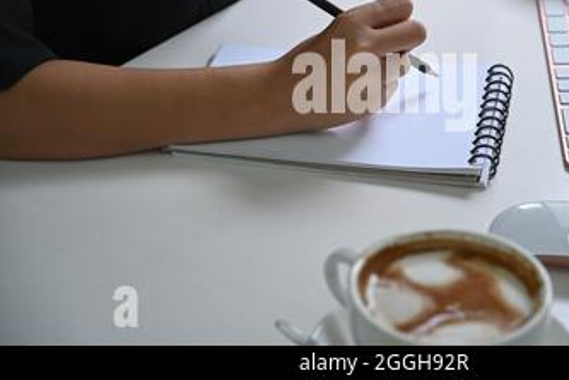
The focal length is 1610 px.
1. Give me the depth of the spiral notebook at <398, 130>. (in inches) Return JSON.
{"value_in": 39.0}
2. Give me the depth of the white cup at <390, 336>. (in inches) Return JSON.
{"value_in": 28.2}
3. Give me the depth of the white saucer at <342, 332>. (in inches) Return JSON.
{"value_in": 30.7}
